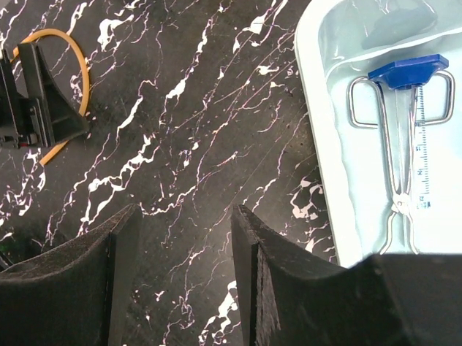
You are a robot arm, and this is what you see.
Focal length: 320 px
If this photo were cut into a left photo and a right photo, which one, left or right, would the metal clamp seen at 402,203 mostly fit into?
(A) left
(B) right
(B)

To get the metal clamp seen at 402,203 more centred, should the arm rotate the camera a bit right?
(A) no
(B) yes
(B)

